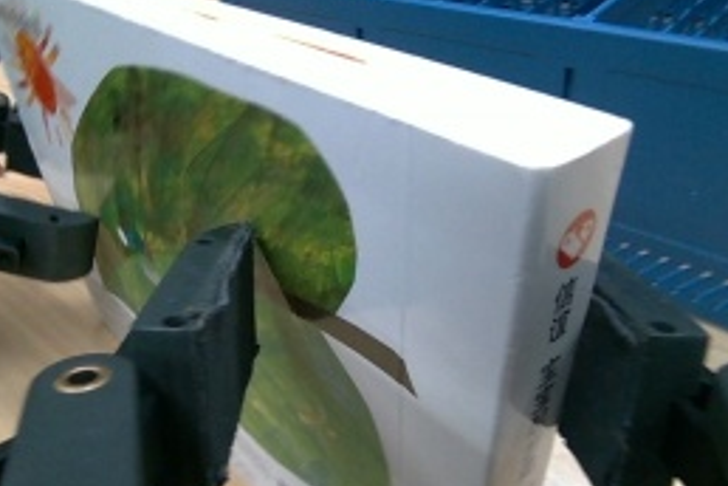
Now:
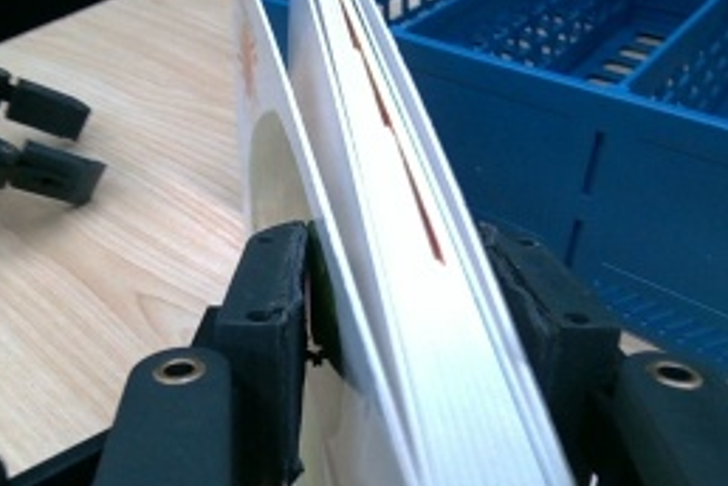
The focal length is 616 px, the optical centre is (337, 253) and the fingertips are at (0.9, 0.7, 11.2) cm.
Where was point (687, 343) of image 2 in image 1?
[681, 294]
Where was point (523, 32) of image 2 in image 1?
[506, 2]
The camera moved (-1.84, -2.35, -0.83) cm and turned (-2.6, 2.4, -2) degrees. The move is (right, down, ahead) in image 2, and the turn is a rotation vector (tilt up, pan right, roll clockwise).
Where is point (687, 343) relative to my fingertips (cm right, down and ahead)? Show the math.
Same point in image 1: (681, 294)
Lens distortion: small
Corrected for the turn = (681, 294) rotated by (2.6, -2.4, 2) degrees = (646, 277)
Disparity in y = 277 - 343 = -66 px
Pixels from centre = 277 - 253 = 24 px
Depth = (focal length * move down - pixels from centre * move ahead) / disparity = (616 * (-2.35) - 24 * (-0.83)) / (-66) = (-1447.6 - (-19.92)) / (-66) = -1427.68 / (-66) = 21.6 cm
Right of the camera = (x - centre x) * depth / focal length = (687 - 337) * 21.6 / 616 = 12.3 cm
Down from the camera = (y - centre y) * depth / focal length = (343 - 253) * 21.6 / 616 = 3.2 cm
From the fingertips = (right, down, depth) - fingertips = (12.3, 3.2, 21.6) - (0.9, 0.7, 11.2) = (11.4, 2.5, 10.4) cm
Would the fingertips close on that exact spot? no
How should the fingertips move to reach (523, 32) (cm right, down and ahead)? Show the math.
Same point in image 1: (506, 2)
Lens distortion: small
Corrected for the turn = (506, 2) rotated by (2.6, -2.4, 2) degrees = (491, -23)
Disparity in y = -23 - 32 = -55 px
Pixels from centre = -23 - 253 = -276 px
Depth = (focal length * move down - pixels from centre * move ahead) / disparity = (616 * (-2.35) - (-276) * (-0.83)) / (-55) = (-1447.6 - 229.08) / (-55) = -1676.68 / (-55) = 30.5 cm
Right of the camera = (x - centre x) * depth / focal length = (523 - 337) * 30.5 / 616 = 9.2 cm
Down from the camera = (y - centre y) * depth / focal length = (32 - 253) * 30.5 / 616 = -10.9 cm
From the fingertips = (right, down, depth) - fingertips = (9.2, -10.9, 30.5) - (0.9, 0.7, 11.2) = (8.3, -11.6, 19.3) cm
Would the fingertips close on that exact spot? no
